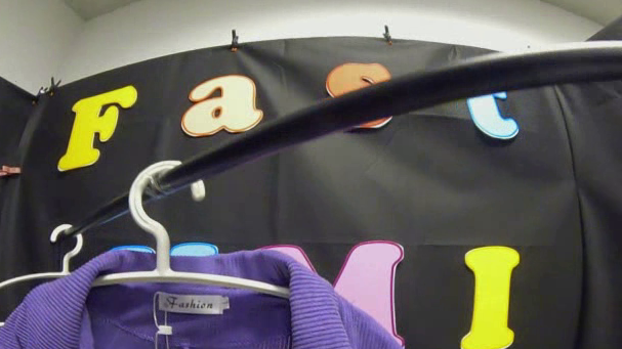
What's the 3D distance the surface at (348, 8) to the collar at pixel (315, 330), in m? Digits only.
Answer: 1.647
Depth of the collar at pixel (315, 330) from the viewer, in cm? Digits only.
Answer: 18.0
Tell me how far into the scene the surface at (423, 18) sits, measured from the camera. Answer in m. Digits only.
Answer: 1.403
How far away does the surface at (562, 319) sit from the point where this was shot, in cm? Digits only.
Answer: 59.8
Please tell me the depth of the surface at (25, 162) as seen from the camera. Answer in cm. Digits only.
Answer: 80.5
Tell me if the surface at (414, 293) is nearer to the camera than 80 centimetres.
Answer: yep
